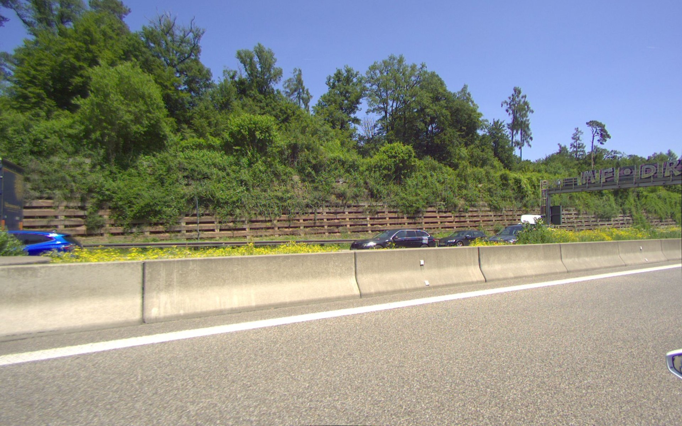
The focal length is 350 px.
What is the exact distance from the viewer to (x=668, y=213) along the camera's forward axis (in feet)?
241

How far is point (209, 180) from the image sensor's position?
1086 inches

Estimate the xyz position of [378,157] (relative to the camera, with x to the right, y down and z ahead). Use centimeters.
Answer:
(366, -587, 3664)

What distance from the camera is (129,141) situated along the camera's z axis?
1025 inches

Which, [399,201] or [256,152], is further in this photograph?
[399,201]

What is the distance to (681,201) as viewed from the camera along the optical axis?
79.3m

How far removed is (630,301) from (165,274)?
26.1 ft

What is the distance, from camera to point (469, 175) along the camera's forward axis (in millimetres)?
44721

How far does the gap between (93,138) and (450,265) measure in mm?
27091

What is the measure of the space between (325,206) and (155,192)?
14004 millimetres

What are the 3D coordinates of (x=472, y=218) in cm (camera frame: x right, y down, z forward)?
(1585, 38, 4300)

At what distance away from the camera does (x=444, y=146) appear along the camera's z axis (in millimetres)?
72178

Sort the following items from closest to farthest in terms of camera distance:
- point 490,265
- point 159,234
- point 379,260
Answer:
point 379,260
point 490,265
point 159,234

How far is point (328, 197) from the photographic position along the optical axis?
32.8m

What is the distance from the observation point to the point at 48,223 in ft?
48.4

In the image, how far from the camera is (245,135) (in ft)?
96.9

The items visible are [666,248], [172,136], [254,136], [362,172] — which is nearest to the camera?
[666,248]

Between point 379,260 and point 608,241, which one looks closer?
point 379,260

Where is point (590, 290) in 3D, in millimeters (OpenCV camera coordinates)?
(5122, 1493, 7253)

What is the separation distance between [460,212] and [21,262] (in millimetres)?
41475

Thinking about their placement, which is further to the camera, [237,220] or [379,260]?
[237,220]

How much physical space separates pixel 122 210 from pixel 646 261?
28.6m

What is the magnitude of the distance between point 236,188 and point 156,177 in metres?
5.80
